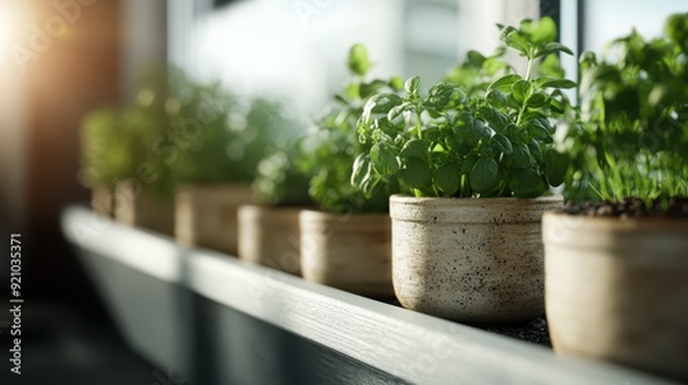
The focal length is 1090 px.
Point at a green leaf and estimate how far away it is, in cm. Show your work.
Position in the image: (553, 50)
Endpoints: (535, 54), (573, 51)
Span in pixels = sqrt((573 - 535)^2 + (54 - 51)^2) = 38 px
Physical span: about 2.8 cm
Depth = focal length * physical span / span in pixels = 1090 * 2.8 / 38 = 80.3 cm
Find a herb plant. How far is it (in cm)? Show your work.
Position in the image: (471, 128)
Endpoints: (352, 175), (573, 87)
Span in pixels = sqrt((573 - 352)^2 + (175 - 87)^2) = 238 px
Physical span: about 18.0 cm
Depth = focal length * physical span / span in pixels = 1090 * 18.0 / 238 = 82.4 cm
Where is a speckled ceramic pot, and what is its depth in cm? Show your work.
Position in the image: (469, 256)
Endpoints: (392, 249), (542, 264)
Span in pixels = sqrt((542 - 392)^2 + (264 - 249)^2) = 151 px
Physical span: about 11.3 cm
Depth = focal length * physical span / span in pixels = 1090 * 11.3 / 151 = 81.6 cm
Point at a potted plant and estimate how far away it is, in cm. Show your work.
Position in the image: (468, 169)
Endpoints: (452, 318), (501, 26)
Span in pixels = sqrt((501 - 452)^2 + (318 - 26)^2) = 296 px
Physical span: about 22.3 cm
Depth = focal length * physical span / span in pixels = 1090 * 22.3 / 296 = 82.1 cm
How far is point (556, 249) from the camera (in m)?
0.702
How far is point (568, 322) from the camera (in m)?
0.691
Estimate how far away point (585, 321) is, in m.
0.678
